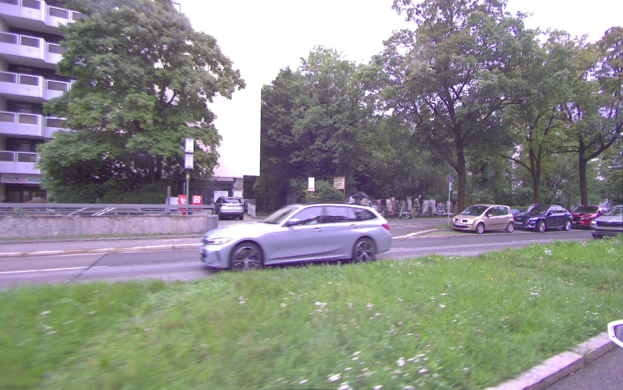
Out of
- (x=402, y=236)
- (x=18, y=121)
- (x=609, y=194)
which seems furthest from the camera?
(x=609, y=194)

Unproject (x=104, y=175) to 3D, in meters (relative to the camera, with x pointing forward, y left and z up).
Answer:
(20.26, 13.26, 1.31)

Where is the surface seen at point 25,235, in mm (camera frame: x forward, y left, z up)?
(11025, 9965, -1272)

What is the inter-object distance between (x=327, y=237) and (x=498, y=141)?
794 inches

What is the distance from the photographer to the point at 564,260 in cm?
689

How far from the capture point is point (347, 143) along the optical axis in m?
25.0

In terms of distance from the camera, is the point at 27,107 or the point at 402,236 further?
the point at 27,107

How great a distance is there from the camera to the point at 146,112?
17.0 meters

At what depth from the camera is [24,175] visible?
2453cm

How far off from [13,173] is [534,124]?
42393mm

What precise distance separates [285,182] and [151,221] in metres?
22.9

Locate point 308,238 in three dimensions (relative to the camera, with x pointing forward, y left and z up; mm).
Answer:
(7043, 118, -872)

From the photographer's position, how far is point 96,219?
1196cm

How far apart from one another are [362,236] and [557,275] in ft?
12.5

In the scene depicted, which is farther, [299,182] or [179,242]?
[299,182]

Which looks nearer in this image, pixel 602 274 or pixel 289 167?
pixel 602 274

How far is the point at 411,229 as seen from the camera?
1625 centimetres

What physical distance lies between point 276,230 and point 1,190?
97.0ft

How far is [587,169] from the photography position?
34.2m

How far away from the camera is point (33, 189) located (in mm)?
30010

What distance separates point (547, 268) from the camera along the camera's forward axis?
6445 millimetres

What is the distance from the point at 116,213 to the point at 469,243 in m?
13.0

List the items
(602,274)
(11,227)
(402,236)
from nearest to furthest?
(602,274) → (402,236) → (11,227)
